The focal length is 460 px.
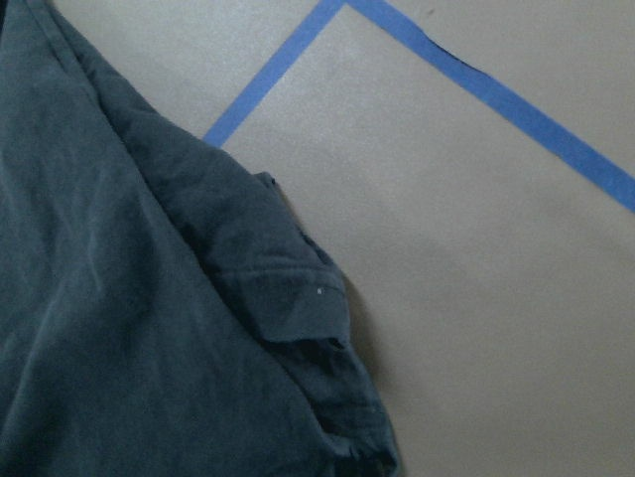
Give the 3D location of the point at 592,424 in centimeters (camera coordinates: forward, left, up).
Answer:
(15.2, -9.1, -6.2)

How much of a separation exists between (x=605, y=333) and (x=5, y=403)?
24.2 centimetres

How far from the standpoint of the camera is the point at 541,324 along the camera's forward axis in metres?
0.160

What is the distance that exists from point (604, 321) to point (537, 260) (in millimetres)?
29

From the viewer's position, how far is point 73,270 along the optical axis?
186 millimetres

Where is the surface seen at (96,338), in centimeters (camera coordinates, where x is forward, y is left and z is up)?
(17.3, 8.4, -3.8)

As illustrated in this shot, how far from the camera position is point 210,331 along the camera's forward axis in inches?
6.44

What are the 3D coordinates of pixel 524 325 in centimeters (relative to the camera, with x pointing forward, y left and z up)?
(16.1, -7.2, -3.1)

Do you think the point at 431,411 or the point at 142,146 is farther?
the point at 142,146

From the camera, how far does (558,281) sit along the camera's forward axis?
0.528 ft

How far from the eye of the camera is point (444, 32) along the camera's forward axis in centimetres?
18.4

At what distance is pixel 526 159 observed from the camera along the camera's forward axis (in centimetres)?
16.9

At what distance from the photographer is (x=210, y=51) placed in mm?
211

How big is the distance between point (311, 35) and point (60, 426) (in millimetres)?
189

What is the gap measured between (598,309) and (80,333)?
18.7 cm

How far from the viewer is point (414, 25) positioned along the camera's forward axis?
18.8 cm

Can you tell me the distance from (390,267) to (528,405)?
67mm

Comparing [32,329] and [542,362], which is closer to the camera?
[542,362]

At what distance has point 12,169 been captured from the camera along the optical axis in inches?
7.84

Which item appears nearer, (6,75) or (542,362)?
(542,362)

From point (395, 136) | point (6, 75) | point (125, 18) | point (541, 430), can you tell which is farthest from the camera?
point (125, 18)

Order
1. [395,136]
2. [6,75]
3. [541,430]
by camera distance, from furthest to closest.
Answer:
[6,75] > [395,136] > [541,430]

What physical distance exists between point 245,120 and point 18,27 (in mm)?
120
